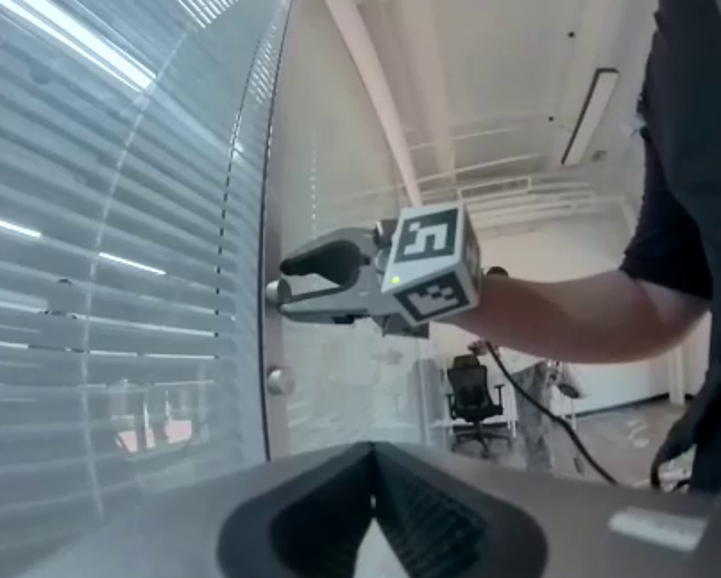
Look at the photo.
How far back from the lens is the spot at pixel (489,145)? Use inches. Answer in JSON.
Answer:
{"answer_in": 101.1}
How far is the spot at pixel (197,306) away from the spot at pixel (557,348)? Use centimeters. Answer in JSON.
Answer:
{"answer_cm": 36.9}
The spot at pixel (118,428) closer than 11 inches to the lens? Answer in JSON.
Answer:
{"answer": true}
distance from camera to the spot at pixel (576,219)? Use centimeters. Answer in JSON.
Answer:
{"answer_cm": 284.1}
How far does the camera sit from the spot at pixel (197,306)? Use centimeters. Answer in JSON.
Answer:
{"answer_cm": 22.5}
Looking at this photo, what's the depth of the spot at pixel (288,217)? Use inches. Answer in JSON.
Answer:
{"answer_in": 15.6}
